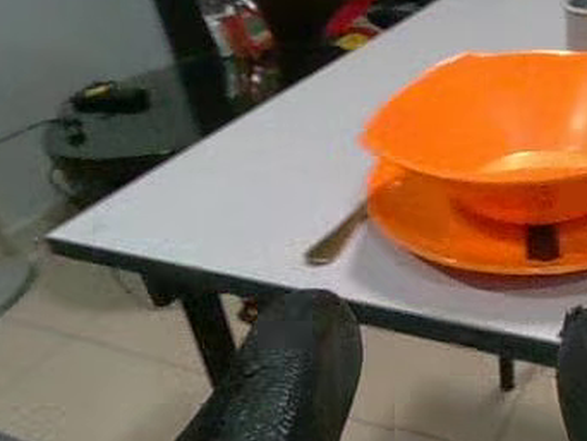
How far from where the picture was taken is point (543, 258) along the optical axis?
1.126ft

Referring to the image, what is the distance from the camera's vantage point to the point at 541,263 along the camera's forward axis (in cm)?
34.0

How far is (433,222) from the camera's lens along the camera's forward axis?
0.397m

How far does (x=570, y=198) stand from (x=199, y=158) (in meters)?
0.344

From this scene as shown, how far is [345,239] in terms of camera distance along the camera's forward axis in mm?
423

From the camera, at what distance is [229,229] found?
1.567 ft

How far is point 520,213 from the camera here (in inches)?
13.92

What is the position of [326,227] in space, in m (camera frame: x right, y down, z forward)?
(0.022, 0.005, 0.444)

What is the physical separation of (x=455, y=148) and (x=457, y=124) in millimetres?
18

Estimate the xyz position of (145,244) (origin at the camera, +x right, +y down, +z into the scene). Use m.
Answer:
(-0.098, 0.017, 0.489)

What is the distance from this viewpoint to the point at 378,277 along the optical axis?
384mm

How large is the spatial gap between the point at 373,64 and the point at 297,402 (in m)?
0.693

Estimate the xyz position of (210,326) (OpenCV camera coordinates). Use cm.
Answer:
(-6.3, 8.3, 55.4)

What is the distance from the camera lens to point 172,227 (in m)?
0.503

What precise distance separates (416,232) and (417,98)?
0.097 metres

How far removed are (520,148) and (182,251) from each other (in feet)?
0.746

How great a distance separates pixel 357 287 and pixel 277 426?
1.045 feet

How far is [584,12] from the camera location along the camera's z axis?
44.8 centimetres
